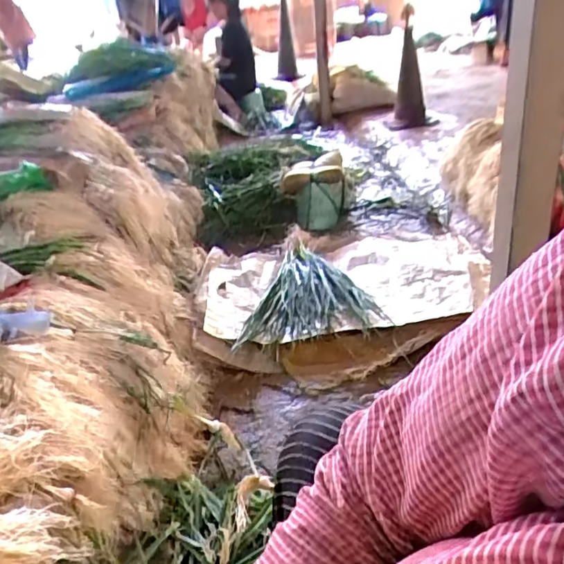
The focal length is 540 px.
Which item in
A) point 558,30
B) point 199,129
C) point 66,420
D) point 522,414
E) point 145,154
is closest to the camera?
point 522,414

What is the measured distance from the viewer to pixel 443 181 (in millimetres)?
2030

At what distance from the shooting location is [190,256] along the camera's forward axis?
155.1 centimetres

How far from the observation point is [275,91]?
2.638 metres

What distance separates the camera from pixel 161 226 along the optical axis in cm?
144.6

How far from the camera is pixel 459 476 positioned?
0.271 metres

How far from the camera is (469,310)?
1.383 metres

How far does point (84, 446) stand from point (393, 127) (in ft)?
7.309

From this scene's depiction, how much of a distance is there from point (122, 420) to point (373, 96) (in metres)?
2.182

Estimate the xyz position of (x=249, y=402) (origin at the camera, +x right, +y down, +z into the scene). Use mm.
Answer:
(-77, 283, 1264)

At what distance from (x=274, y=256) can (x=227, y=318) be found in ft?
1.225

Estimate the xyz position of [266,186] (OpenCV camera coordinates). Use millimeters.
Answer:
(-60, -366, 2078)

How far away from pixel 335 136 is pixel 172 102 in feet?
2.741

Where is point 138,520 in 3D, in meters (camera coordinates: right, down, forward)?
(-0.210, 0.348, 0.792)

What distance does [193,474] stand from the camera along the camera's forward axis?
100.8 centimetres

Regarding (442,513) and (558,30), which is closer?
(442,513)

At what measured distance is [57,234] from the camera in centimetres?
110.4

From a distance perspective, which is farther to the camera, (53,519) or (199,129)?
(199,129)

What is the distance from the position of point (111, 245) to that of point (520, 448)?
99.9 cm

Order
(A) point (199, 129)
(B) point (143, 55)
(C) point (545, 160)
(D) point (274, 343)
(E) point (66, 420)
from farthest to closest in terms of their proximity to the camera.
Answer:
(A) point (199, 129), (B) point (143, 55), (D) point (274, 343), (C) point (545, 160), (E) point (66, 420)

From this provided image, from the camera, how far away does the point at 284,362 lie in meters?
1.370

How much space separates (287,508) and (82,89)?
5.970 feet

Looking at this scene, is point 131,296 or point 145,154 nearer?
point 131,296
